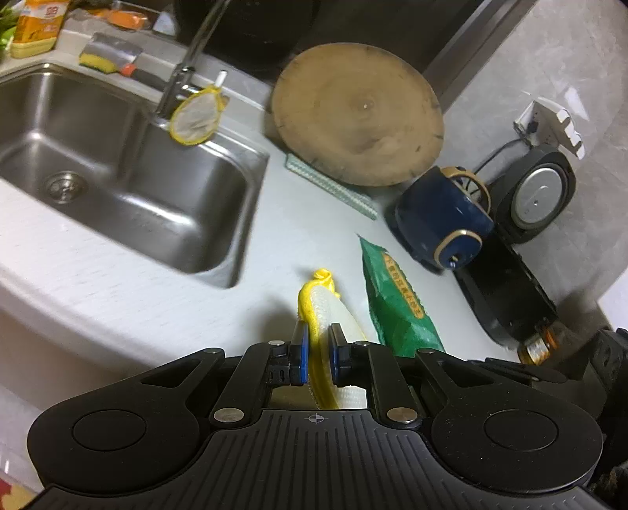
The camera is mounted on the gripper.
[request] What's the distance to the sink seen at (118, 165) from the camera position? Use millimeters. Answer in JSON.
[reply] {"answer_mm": 508}
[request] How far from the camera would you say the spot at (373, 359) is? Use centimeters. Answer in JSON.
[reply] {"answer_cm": 9.2}
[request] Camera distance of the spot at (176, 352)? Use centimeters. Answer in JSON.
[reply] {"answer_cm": 19.7}
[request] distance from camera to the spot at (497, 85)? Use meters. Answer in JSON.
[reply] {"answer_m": 0.549}
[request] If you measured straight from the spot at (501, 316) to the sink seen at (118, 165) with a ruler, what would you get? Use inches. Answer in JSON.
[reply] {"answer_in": 36.0}
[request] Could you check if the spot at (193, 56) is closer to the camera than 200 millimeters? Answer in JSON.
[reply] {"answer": false}
